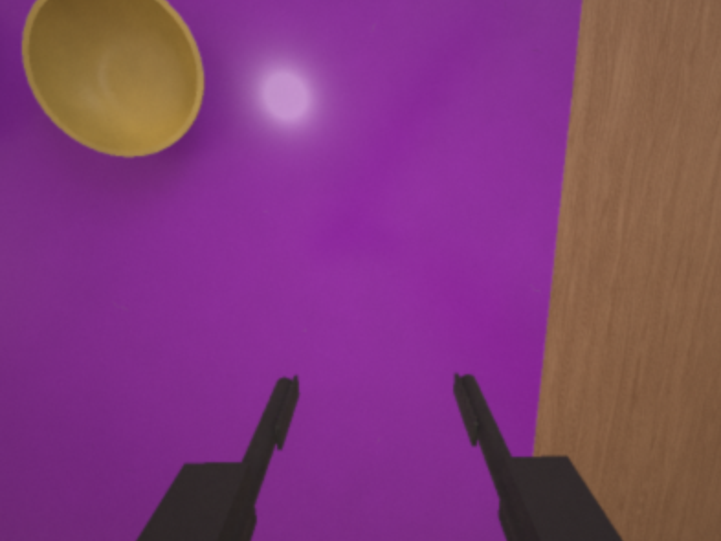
Distance of the bowl seen at <112, 65> from camera < 9 cm?
(A) Yes
(B) No
B
At what distance from the camera does the surface at <309, 299> appear?
(A) 25.5 cm
(B) 78.8 cm
(C) 138.5 cm
(D) 44.8 cm
A
Estimate the distance between the camera and the surface at <378, 448>.
(A) 58.1 cm
(B) 29.2 cm
B
Could you estimate how far the surface at <622, 459> is from the camera?
(A) 222.0 cm
(B) 57.0 cm
(C) 112.5 cm
(D) 28.9 cm
C
From the bowl seen at <112, 65>, how far is the surface at <687, 11>?
(A) 36.1 cm
(B) 119.9 cm
(C) 80.4 cm
(D) 53.9 cm
B
Depth to the surface at <158, 446>, please.
(A) 60.1 cm
(B) 13.4 cm
(C) 6.3 cm
(D) 28.3 cm
D
What is the true 3D distance from the surface at <622, 459> to the surface at <378, 448>?
(A) 128.1 cm
(B) 234.8 cm
A
what is distance between the surface at <158, 446> and the surface at <481, 312>
(A) 44.9 cm
(B) 26.6 cm
B
